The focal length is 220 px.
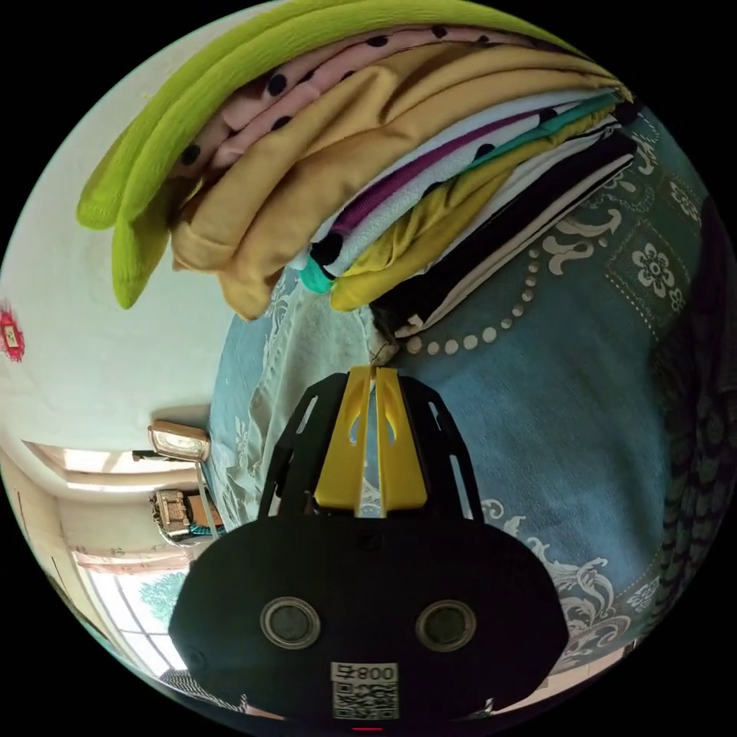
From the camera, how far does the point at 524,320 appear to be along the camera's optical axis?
0.125m

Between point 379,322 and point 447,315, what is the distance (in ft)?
0.188

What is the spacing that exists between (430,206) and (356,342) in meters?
0.151

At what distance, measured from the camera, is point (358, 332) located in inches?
8.73

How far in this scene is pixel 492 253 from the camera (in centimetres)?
12.3

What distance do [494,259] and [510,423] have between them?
116 mm

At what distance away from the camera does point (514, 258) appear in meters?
0.126

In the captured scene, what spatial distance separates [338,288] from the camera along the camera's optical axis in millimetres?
148

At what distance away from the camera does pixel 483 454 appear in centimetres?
14.2

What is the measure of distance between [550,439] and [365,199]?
0.179 meters

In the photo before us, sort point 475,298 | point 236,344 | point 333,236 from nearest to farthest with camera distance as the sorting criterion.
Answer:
point 333,236, point 475,298, point 236,344

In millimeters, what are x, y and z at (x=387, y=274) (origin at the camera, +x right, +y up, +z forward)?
(10, 66, 131)

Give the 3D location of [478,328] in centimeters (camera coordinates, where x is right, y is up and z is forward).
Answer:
(8.0, 3.6, 14.8)

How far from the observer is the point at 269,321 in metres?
0.388

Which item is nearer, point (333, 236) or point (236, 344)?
point (333, 236)

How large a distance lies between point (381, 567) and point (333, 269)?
124mm

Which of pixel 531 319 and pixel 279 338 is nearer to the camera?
pixel 531 319

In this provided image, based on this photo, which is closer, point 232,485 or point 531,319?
point 531,319

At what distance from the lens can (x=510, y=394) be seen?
0.131m

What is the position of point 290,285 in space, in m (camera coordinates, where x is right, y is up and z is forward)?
(-0.140, 0.158, 0.339)

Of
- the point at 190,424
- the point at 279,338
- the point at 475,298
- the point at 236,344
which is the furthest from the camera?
the point at 190,424

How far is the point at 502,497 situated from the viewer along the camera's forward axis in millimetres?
129

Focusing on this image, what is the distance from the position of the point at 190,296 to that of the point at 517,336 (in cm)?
73.5
